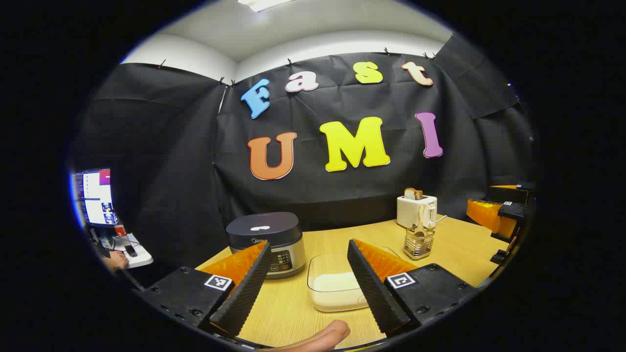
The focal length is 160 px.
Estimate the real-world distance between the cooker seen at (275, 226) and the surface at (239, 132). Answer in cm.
81 centimeters.
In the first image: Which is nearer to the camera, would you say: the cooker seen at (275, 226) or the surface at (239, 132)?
The cooker seen at (275, 226).
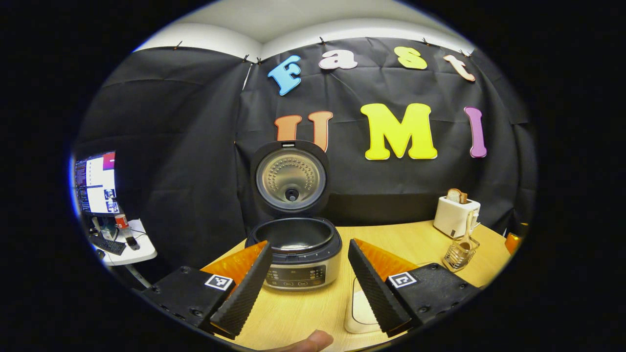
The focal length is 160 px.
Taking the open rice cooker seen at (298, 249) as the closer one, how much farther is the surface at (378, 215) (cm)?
40 centimeters.
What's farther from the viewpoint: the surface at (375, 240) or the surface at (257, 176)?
The surface at (375, 240).
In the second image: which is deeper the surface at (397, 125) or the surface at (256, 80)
The surface at (256, 80).
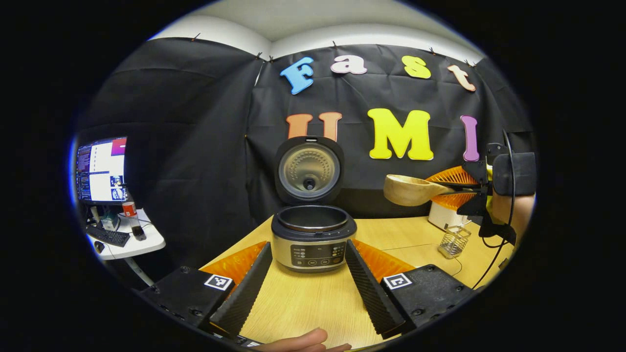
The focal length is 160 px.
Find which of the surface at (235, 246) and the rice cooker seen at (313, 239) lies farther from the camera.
The surface at (235, 246).
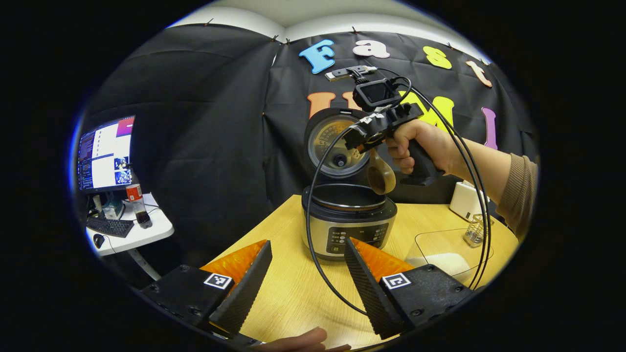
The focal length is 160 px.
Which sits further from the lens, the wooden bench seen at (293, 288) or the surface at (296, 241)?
The surface at (296, 241).
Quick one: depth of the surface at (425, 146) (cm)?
18 centimeters.
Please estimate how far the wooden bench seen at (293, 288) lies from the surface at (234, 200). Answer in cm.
69 centimeters.
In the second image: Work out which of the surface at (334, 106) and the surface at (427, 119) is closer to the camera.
The surface at (427, 119).
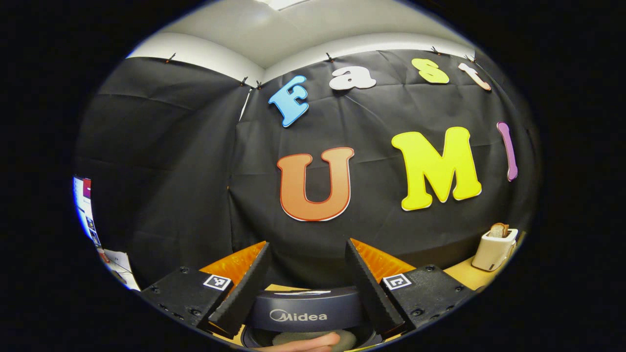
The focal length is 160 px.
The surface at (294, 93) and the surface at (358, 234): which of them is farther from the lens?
The surface at (294, 93).
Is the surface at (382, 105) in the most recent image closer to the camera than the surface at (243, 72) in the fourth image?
Yes.
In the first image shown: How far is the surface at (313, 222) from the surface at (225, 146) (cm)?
77 centimeters.
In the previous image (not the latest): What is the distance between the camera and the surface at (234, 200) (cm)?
76 centimeters.
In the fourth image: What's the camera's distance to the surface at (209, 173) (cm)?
65 centimeters.
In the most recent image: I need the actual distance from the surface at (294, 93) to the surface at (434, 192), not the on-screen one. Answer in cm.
79 centimeters.
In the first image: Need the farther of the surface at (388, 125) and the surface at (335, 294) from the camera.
The surface at (388, 125).
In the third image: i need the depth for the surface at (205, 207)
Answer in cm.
69 centimeters.
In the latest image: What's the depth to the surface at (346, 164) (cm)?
52 centimeters.
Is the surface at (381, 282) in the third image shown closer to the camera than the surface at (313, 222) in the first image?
Yes.
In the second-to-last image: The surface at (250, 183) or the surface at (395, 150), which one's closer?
The surface at (395, 150).
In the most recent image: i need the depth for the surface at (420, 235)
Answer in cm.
38 centimeters.
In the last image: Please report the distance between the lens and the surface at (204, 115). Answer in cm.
62 centimeters.
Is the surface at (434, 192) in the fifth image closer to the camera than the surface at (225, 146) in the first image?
Yes.
